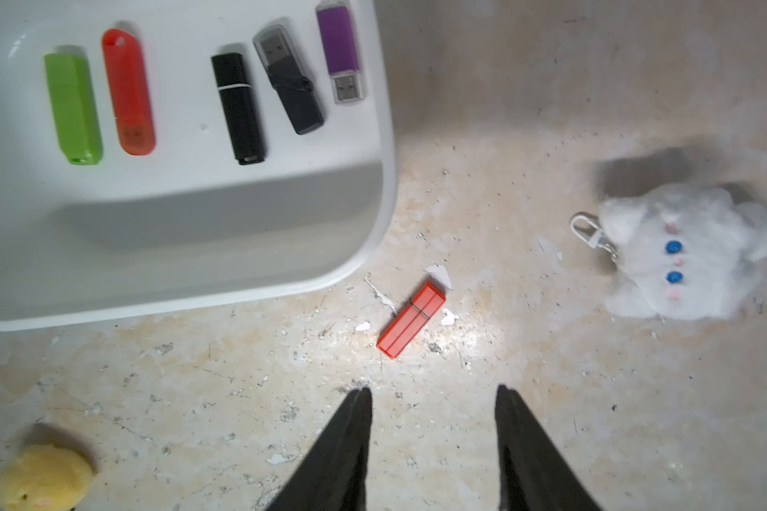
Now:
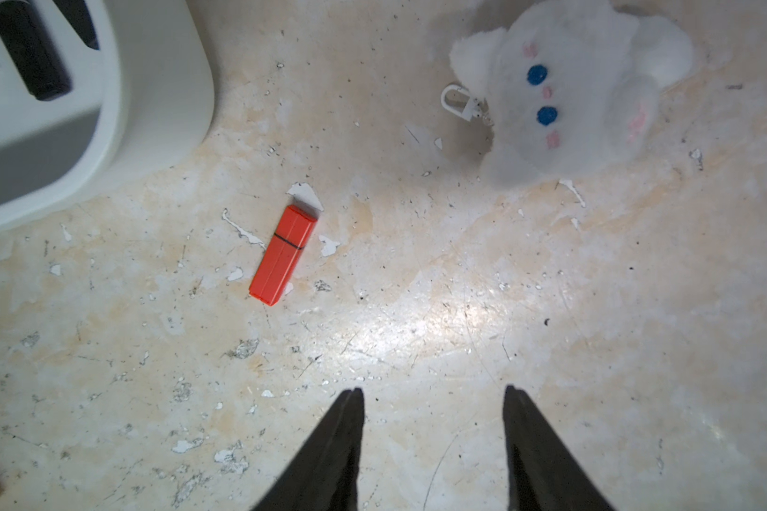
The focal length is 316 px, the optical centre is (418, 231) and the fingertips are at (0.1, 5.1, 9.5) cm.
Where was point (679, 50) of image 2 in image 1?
out of view
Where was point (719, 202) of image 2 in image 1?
out of view
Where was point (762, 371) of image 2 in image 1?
out of view
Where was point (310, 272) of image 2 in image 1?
[427, 335]
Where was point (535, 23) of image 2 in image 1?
[678, 208]
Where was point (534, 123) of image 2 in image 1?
[663, 280]
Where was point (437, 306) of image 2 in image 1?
[527, 380]
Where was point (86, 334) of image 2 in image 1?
[217, 352]
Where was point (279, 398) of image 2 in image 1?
[374, 433]
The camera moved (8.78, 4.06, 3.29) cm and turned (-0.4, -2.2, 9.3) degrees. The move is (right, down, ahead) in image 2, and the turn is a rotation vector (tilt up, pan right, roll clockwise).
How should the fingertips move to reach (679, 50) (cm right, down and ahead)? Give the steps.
In image 1: out of view, so can't triangulate
Depth: about 12.7 cm
Right of the camera: about 10.5 cm
Down from the camera: about -6.8 cm
Offset = (right, down, depth) - fingertips = (10.5, -6.8, 12.7) - (0.1, 5.1, 9.5) = (10.4, -11.9, 3.2) cm
If I closed now, would that point be between the fingertips? no
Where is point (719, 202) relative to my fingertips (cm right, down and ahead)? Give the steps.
In image 1: out of view, so can't triangulate
Depth: about 16.5 cm
Right of the camera = (x - centre x) * depth / focal length = (719 - 418) * 16.5 / 316 = 15.7 cm
Down from the camera = (y - centre y) * depth / focal length = (202 - 231) * 16.5 / 316 = -1.5 cm
Offset = (right, down, depth) - fingertips = (15.7, -1.5, 16.5) - (0.1, 5.1, 9.5) = (15.6, -6.6, 7.0) cm
If I closed now, would that point be between the fingertips? no
